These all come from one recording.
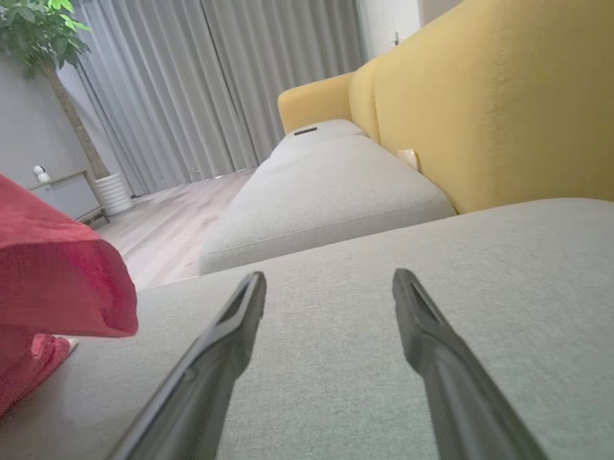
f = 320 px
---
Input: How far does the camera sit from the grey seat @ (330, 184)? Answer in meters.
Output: 0.77
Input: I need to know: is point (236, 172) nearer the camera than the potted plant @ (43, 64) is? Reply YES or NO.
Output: NO
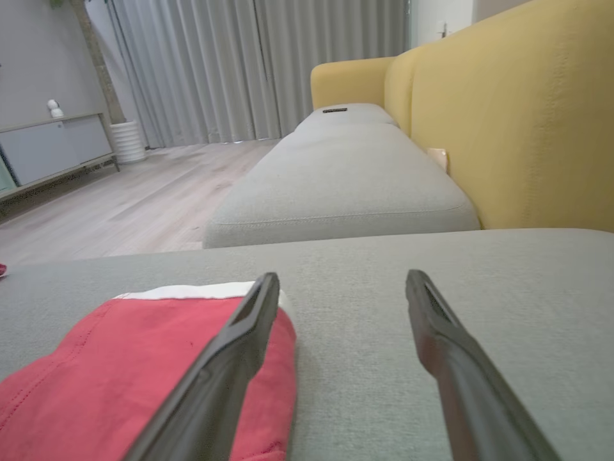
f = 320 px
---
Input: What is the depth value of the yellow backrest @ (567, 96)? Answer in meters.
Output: 0.41
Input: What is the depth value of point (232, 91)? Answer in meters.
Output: 3.63
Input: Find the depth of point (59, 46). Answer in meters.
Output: 2.86
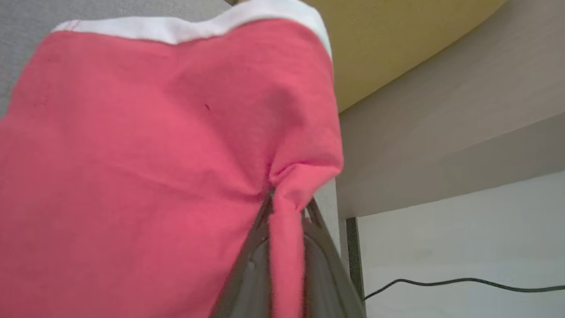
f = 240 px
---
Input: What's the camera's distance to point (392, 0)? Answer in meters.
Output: 0.34
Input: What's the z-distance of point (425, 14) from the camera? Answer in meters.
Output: 0.36
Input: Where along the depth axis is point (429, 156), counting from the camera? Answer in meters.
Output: 0.40
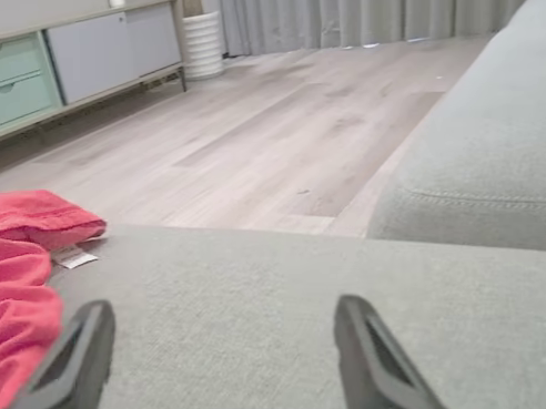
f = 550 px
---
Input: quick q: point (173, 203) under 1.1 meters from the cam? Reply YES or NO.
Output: NO
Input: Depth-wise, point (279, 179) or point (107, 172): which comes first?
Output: point (279, 179)
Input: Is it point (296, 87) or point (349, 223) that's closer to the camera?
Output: point (349, 223)
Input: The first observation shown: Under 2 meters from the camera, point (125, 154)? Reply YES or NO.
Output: NO
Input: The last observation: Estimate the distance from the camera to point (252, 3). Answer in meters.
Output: 4.05
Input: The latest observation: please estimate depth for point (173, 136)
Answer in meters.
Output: 2.29
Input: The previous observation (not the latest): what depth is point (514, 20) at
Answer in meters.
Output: 0.35
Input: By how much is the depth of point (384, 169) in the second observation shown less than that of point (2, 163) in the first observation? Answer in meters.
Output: 1.72
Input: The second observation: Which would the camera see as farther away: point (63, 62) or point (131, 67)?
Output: point (131, 67)
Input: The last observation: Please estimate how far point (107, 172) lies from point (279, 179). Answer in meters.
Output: 0.69
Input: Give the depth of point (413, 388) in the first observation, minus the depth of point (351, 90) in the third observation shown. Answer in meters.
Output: -0.31
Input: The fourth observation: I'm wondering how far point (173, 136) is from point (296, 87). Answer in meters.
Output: 0.85
